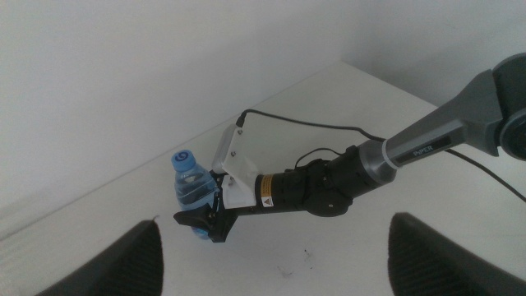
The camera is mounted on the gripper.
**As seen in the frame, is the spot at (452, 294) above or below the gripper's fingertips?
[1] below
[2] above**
1

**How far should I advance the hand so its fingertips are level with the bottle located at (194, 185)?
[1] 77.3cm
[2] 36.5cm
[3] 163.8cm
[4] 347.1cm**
2

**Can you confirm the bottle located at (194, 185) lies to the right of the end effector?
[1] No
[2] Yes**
1

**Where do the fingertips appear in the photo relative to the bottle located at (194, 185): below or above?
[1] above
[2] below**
2

